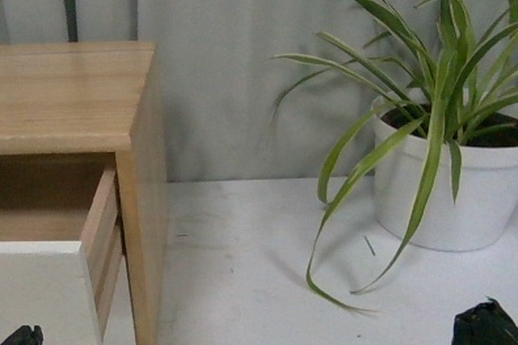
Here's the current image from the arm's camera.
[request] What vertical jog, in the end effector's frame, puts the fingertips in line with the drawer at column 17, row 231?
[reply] 0.134 meters down.
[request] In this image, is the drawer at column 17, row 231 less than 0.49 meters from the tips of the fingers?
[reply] Yes.
